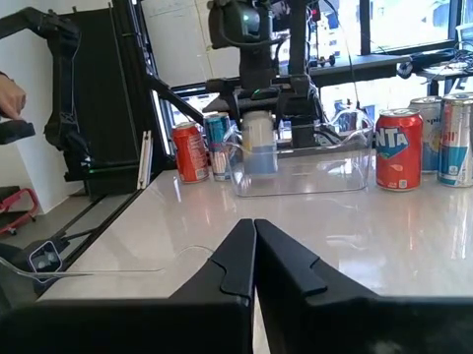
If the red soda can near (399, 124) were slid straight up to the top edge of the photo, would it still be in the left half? No
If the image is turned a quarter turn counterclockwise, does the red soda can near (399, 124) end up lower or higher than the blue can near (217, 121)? Higher
